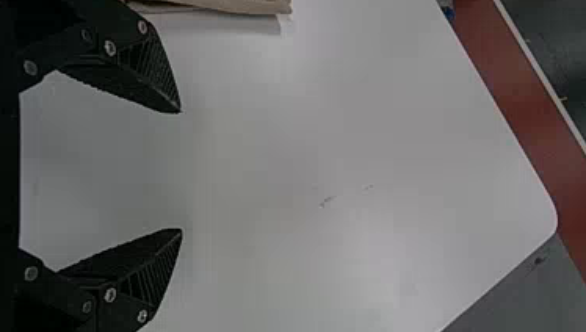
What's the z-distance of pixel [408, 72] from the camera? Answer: I'd estimate 0.395 meters.
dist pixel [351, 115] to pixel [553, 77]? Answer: The distance is about 3.044 meters.
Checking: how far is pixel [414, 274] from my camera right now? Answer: Estimated at 0.293 meters.
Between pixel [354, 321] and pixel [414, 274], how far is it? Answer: It comes to 0.074 meters.
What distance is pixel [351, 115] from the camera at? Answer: 0.332 meters.
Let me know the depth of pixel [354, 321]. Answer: The camera is 0.254 meters from pixel [354, 321].
